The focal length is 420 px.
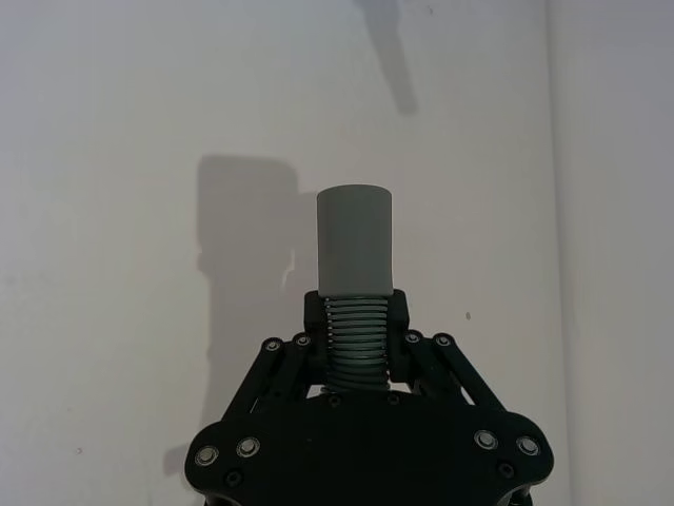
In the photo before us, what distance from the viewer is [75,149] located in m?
0.193

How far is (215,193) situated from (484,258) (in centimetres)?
20.3

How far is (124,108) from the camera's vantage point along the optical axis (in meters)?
0.206

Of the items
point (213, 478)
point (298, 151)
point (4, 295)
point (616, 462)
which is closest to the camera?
point (213, 478)

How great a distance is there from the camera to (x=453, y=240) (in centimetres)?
29.8

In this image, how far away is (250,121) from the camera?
0.234 meters

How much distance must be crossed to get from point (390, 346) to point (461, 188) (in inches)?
7.61

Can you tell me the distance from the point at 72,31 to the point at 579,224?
0.422 metres

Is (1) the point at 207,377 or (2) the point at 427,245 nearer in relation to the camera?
(1) the point at 207,377

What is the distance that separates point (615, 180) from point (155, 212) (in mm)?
437

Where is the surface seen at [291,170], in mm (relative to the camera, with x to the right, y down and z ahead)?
(-28, -48, 240)

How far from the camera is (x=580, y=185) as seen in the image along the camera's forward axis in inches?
15.90

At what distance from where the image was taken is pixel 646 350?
1.253ft

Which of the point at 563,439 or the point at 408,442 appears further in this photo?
the point at 563,439

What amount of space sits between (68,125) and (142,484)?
169mm

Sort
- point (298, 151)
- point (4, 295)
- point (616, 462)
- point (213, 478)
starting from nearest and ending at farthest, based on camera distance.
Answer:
point (213, 478), point (4, 295), point (298, 151), point (616, 462)

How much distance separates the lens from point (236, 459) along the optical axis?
3.91 inches

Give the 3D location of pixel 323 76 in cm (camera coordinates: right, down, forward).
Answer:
(-1.0, -11.4, 26.6)

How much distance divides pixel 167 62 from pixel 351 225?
144 mm

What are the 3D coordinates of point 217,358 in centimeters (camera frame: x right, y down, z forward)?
(-6.2, 5.4, 20.9)

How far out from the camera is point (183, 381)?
0.661ft

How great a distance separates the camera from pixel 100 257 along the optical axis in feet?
0.633

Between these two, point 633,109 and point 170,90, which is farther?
point 633,109
